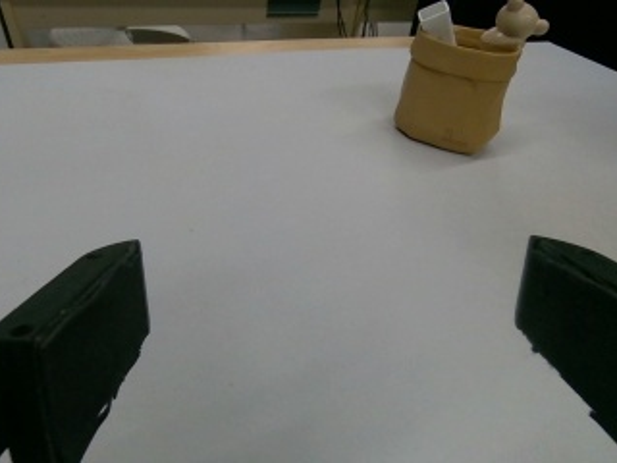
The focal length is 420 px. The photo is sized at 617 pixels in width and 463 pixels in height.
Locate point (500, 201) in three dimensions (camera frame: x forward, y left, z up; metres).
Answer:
(0.293, -0.131, 0.020)

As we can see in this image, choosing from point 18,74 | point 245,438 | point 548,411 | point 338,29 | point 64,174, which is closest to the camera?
point 245,438

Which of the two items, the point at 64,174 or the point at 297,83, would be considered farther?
the point at 297,83

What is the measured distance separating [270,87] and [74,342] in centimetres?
34.9

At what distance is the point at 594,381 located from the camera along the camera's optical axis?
0.246 ft

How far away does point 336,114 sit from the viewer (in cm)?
35.6

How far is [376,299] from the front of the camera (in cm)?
20.9

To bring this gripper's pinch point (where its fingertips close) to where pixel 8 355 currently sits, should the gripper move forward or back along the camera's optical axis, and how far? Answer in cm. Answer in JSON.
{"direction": "back", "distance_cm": 5.8}

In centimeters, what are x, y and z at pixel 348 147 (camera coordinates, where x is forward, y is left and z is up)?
(31.8, -2.9, 6.3)

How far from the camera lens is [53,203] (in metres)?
0.224

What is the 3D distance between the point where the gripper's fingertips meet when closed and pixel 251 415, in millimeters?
79

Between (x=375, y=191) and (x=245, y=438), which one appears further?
(x=375, y=191)

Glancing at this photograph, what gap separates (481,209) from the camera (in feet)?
0.928

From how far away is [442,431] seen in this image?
164 mm

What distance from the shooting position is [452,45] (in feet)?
0.952

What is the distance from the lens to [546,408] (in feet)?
0.586

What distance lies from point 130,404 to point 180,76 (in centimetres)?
30.2

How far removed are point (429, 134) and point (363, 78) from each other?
13.4 cm

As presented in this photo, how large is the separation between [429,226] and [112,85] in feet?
0.901

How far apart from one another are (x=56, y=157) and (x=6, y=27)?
118.9 centimetres

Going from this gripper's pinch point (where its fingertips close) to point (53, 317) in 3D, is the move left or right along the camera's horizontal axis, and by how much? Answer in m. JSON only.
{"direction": "left", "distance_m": 0.042}

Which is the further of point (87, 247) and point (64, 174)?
point (64, 174)

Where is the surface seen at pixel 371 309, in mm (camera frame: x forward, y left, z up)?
(204, -30, -38)

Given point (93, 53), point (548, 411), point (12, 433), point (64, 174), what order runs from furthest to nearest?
point (93, 53) → point (64, 174) → point (548, 411) → point (12, 433)

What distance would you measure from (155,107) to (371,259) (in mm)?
211

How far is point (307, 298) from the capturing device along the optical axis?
203mm

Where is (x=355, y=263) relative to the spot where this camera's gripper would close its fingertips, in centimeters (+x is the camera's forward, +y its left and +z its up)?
(11.2, -2.1, -1.0)
